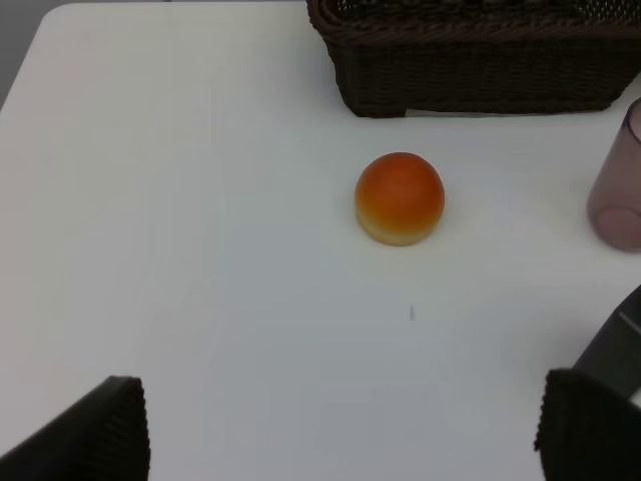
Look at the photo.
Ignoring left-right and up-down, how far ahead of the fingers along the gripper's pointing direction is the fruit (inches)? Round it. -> 12
